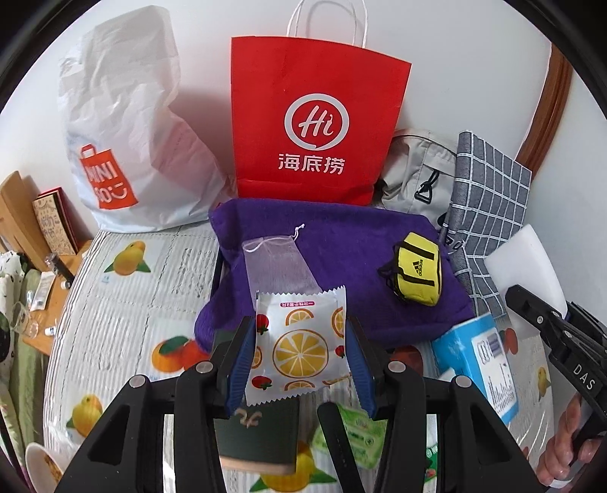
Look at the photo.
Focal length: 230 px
The fruit-print sachet at pixel (x=299, y=349) appears at a camera distance of 11 cm.
The purple towel at pixel (x=341, y=242) appears at a camera distance of 35 cm.
Pixel (x=457, y=229) appears at a camera distance of 31 cm.
Pixel (x=327, y=208) appears at a camera distance of 35 cm.
Pixel (x=150, y=260) appears at a camera distance of 29 cm.
Pixel (x=301, y=230) appears at a camera distance of 35 cm.
